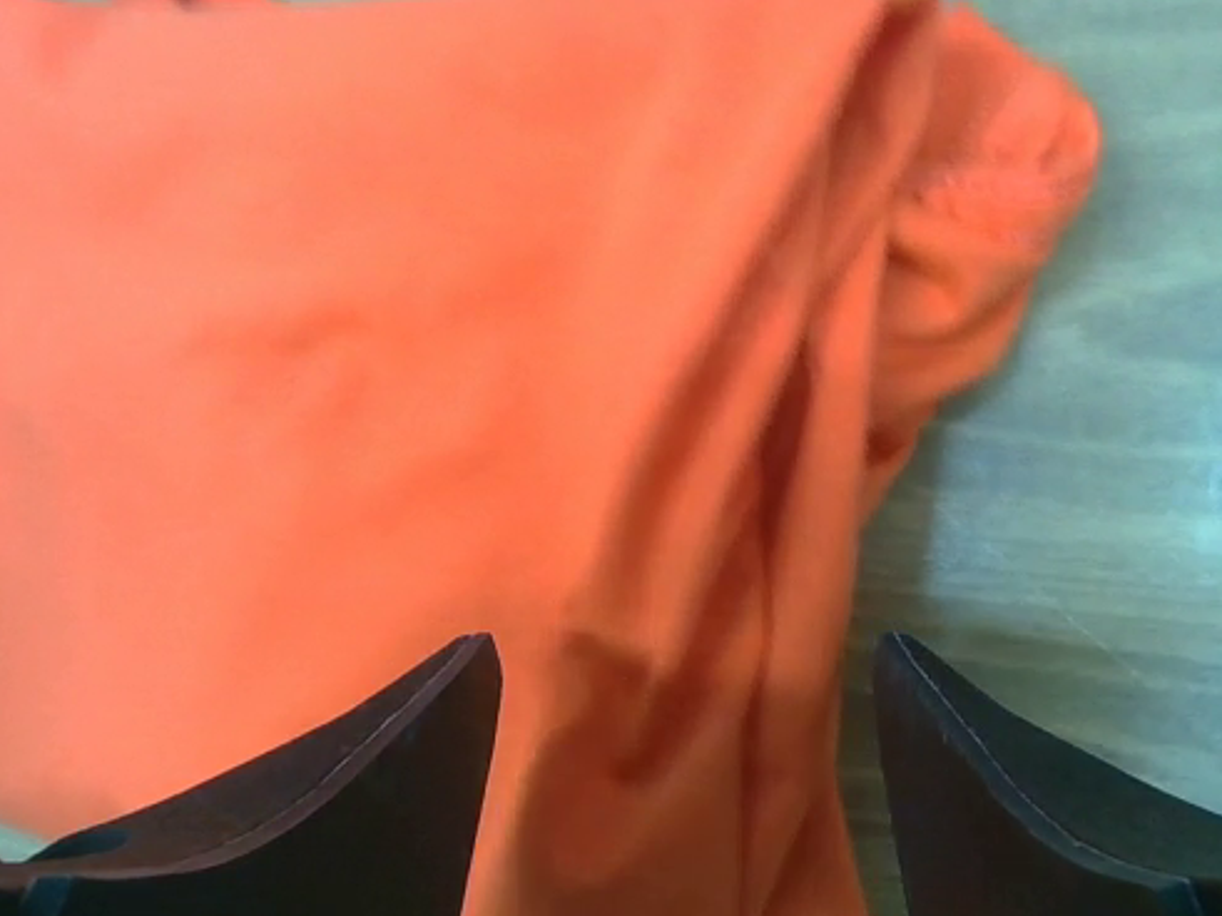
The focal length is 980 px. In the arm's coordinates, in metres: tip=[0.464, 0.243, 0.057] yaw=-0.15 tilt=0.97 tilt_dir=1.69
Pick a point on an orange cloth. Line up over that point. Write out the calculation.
Orange cloth: pixel (533, 312)
Spot straight below the gripper: (681, 659)
Gap right in the picture ~ -0.026 m
Gap up in the picture ~ 0.057 m
Picture right, in the arm's axes = (cos(yaw), sin(yaw)) = (cos(-0.15), sin(-0.15)) = (0.989, -0.149)
Picture up, in the arm's axes = (-sin(yaw), cos(yaw)) = (0.149, 0.989)
Move = gap right * picture right + gap up * picture up = -0.026 * (0.989, -0.149) + 0.057 * (0.149, 0.989) = (-0.017, 0.060) m
Goal = tip + move = (0.464, 0.243) + (-0.017, 0.060) = (0.447, 0.303) m
Length of the move = sqrt((-0.017)**2 + 0.060**2) = 0.062 m
Already lined up (within 0.02 m)? 0.062 >= 0.02, so no
